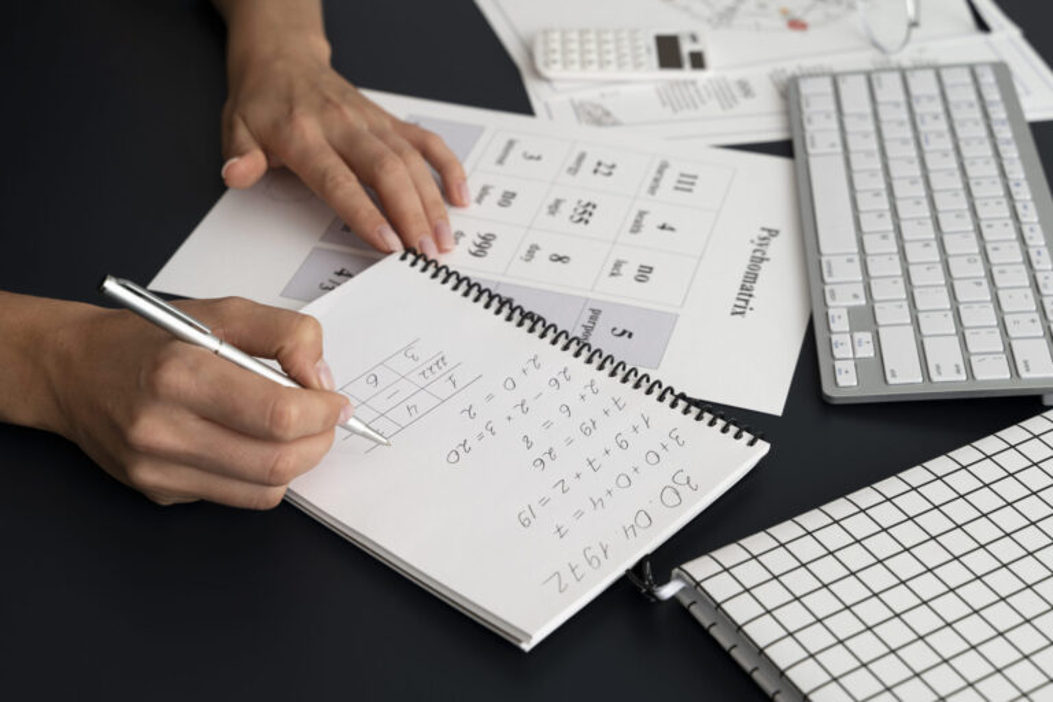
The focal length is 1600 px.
Prompt: What distance is the spiral notebook at [502, 447] from the camera at? Tell me briefly.
Response: Around 68.6 centimetres.

Prompt: Compute the depth of the white paper page at [568, 247] in camera coordinates. Tell me briefly.
Response: About 81.1 centimetres from the camera.

Prompt: Range to the keyboard key at [832, 206]? Tell me briefly.
Response: 80.9 centimetres.

Prompt: What's the depth to the calculator? Answer in a sentence.
Response: It's about 93.4 centimetres away.

